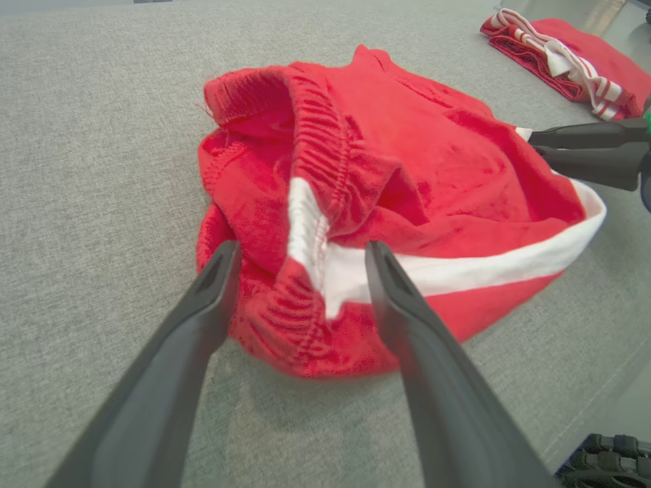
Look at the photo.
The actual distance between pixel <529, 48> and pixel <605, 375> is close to 0.310 m.
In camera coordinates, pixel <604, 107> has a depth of 0.304 m.
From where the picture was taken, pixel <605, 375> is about 0.178 m away.
